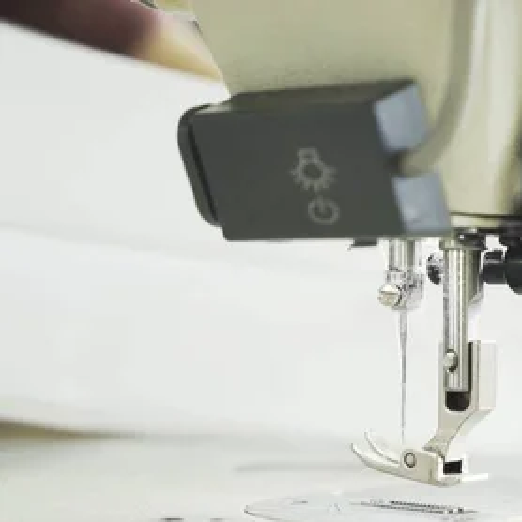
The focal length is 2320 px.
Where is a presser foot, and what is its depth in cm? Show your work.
Position in the image: (449, 429)
Opposite edges: (400, 477), (496, 365)
Apparent size = sqrt((496 - 400)^2 + (477 - 365)^2) = 148 px
Real size ≈ 3.1 cm
Distance from the camera = focal length * real size / apparent size = 2320 * 3.1 / 148 = 48.6 cm
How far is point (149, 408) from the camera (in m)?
0.697
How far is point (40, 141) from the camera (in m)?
0.686
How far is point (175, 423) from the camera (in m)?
0.697
